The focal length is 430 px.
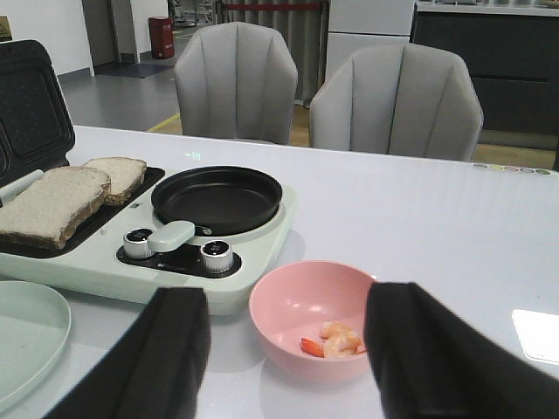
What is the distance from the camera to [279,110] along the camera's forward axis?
5.668 feet

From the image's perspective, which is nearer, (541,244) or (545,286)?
(545,286)

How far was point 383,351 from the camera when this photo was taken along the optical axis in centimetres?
9.5

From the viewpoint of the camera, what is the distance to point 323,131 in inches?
50.24

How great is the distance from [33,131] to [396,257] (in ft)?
1.73

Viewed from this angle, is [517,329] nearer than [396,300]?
No

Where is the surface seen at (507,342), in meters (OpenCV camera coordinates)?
(0.228, 0.142, 0.431)

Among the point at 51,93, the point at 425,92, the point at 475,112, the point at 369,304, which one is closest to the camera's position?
the point at 369,304

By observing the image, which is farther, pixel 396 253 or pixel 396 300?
pixel 396 253

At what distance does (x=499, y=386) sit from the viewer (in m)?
0.07

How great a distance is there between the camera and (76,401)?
7.2 centimetres

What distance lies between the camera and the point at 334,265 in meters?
0.44

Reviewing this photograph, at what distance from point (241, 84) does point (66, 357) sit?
1.51 metres

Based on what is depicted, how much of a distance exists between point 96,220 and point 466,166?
673mm

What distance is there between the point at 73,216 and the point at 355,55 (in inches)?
40.70

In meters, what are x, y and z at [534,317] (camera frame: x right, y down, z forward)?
(0.276, 0.126, 0.464)

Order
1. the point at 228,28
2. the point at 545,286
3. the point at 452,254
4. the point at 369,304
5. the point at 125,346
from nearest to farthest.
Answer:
the point at 125,346 < the point at 369,304 < the point at 545,286 < the point at 452,254 < the point at 228,28

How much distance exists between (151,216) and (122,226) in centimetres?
3.8

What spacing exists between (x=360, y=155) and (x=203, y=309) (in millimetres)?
807

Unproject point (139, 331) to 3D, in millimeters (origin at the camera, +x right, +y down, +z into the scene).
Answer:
(-30, 28, 93)

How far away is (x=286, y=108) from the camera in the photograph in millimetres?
1709

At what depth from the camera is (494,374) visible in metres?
0.07

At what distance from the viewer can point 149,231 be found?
45.4 centimetres
